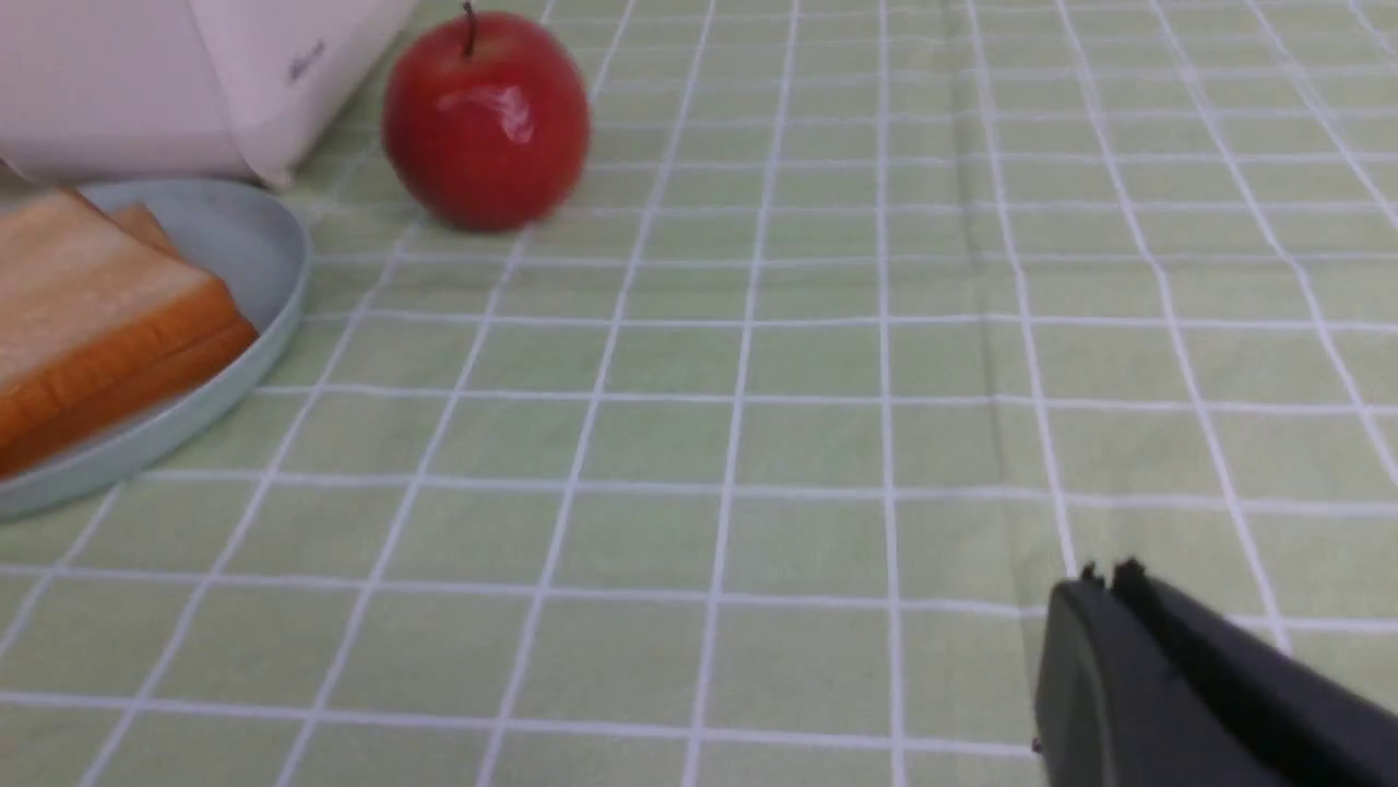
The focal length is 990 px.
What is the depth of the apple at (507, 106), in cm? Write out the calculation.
Real size ≈ 8.1 cm
Endpoints: (405, 187), (570, 58)
Apparent size = sqrt((570 - 405)^2 + (187 - 58)^2) = 209 px
Distance = focal length * real size / apparent size = 990 * 8.1 / 209 = 38.4 cm
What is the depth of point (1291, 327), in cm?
33.4
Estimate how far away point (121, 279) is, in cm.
33.2
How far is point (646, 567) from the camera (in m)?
0.277
